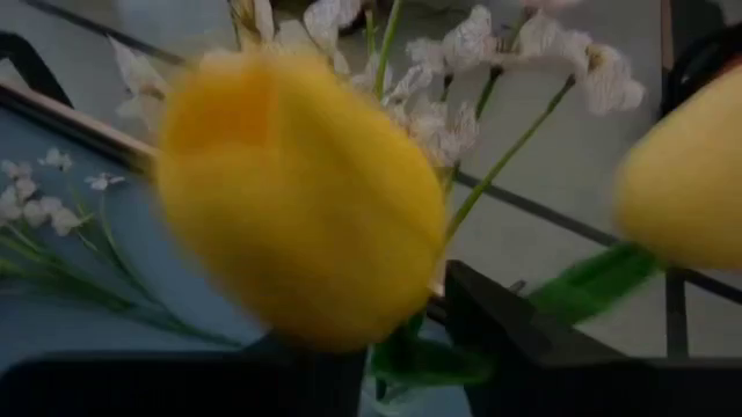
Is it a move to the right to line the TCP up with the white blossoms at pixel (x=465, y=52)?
Yes
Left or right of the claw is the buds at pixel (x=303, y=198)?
Left
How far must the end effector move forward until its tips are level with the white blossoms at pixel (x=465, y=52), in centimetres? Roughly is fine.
3 centimetres
